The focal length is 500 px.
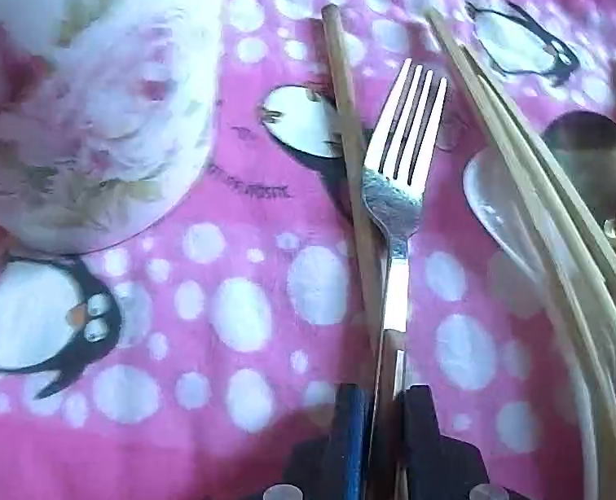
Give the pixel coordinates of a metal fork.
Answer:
[403,175]

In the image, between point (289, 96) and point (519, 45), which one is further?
point (519, 45)

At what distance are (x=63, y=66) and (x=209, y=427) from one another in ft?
0.305

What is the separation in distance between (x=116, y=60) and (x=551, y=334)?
13.8cm

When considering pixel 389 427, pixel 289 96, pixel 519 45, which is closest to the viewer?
pixel 389 427

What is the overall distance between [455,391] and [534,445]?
2.8 cm

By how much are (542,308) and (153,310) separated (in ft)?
0.383

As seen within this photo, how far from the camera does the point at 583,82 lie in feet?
0.654

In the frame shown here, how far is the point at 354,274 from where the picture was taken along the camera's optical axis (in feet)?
0.485

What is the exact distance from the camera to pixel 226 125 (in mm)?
178

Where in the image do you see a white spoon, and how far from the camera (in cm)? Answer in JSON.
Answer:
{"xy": [493, 208], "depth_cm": 15.3}

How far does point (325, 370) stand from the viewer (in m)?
0.133

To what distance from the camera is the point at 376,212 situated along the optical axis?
0.147 metres

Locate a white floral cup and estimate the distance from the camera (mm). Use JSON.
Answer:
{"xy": [61, 77], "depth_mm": 89}

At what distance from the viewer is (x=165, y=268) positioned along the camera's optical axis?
0.485 feet

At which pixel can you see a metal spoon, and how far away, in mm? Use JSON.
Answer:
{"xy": [591, 151], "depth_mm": 153}

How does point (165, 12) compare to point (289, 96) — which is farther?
point (289, 96)

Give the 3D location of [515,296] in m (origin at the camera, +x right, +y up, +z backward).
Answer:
(0.063, -0.014, -0.144)

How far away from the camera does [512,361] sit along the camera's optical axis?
13.4 cm

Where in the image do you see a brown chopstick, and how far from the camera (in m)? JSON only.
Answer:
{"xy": [346, 118], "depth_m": 0.176}

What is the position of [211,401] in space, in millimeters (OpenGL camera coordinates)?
(-26, -40, -128)

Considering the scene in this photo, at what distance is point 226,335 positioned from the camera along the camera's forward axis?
0.137m
